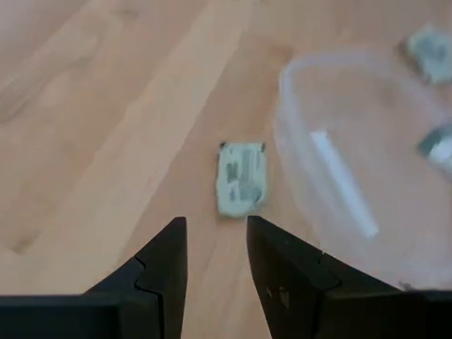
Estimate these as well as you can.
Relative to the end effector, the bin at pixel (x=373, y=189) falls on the right.
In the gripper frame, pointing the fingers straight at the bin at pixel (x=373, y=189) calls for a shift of 11.8 cm to the right and 2.7 cm down.
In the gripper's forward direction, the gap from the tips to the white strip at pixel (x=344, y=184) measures 9.6 cm.
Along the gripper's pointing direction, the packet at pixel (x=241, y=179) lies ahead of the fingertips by 9.2 cm.
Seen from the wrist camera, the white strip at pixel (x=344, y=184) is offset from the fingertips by 9.7 cm to the right.
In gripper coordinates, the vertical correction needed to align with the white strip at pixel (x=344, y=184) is 2.3 cm down.
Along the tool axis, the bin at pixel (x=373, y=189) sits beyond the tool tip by 9.7 cm.
